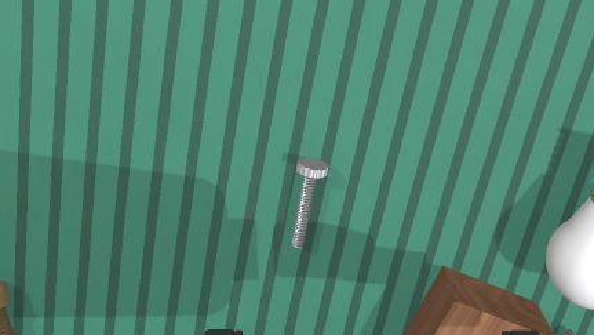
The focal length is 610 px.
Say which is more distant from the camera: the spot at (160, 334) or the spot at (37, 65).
spot at (160, 334)
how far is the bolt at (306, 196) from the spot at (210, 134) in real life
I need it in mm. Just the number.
35
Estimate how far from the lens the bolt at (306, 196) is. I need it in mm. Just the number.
188
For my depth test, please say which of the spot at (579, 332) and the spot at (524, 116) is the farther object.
spot at (579, 332)
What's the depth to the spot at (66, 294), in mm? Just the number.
213
